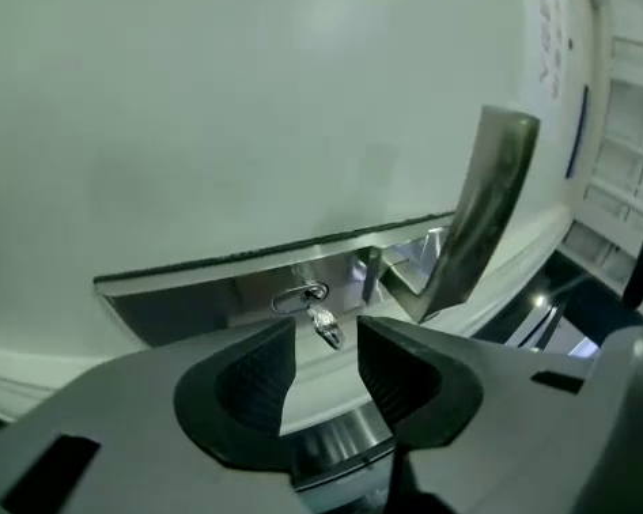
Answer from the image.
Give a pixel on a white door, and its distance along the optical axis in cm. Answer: column 227, row 79, 5.8 cm
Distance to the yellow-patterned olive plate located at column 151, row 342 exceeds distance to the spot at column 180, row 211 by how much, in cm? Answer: This image doesn't seem to have a yellow-patterned olive plate in it.
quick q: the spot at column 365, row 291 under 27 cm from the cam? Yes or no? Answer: yes
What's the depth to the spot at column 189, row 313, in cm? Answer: The spot at column 189, row 313 sits about 10.5 cm away.
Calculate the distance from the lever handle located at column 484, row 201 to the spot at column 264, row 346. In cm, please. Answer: roughly 10.5 cm
